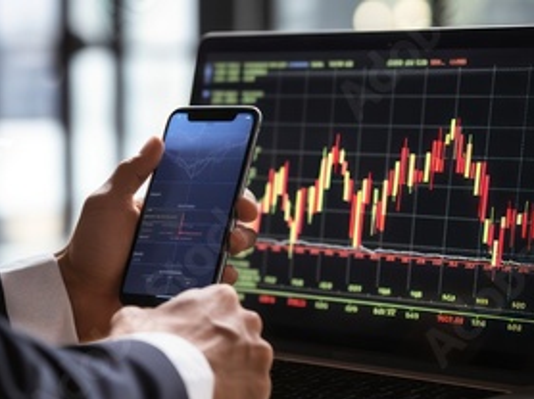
the laptop at 419,231 to the laptop keyboard at 364,394 dist: 0.14 meters
estimated depth of the laptop: 1.25 meters
the point at 233,81 z-depth: 1.35 meters
spatial distance the smartphone at 191,202 to the point at 315,192: 0.13 meters
the laptop keyboard distance from viewpoint: 1.17 meters
the smartphone depth: 1.21 meters
